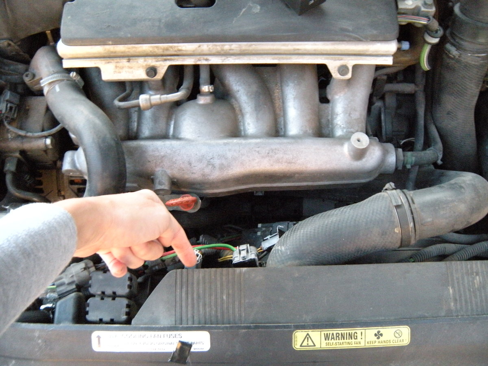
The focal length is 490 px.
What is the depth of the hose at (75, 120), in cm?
65.0
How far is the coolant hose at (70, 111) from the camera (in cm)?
65.0
